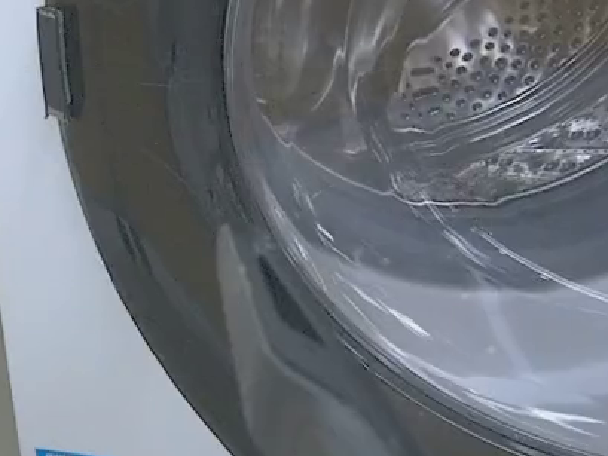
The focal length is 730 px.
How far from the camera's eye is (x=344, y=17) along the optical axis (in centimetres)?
43.3

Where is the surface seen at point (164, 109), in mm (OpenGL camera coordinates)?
(-74, 64, -390)

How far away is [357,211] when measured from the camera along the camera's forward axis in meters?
0.48

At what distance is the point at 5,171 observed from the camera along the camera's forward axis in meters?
0.42

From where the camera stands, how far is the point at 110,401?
0.53 meters

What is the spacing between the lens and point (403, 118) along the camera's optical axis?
1.555 ft

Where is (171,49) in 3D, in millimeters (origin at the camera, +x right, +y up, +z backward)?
(-68, 94, -378)

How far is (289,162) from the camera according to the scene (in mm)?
463

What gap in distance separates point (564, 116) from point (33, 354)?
14.73 inches

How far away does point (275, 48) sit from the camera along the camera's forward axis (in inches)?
16.76

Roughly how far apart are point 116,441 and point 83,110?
0.934 ft

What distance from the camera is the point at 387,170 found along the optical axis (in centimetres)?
48.5

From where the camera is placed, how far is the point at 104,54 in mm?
366

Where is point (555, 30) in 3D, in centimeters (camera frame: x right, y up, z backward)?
(13.6, 11.1, -45.6)
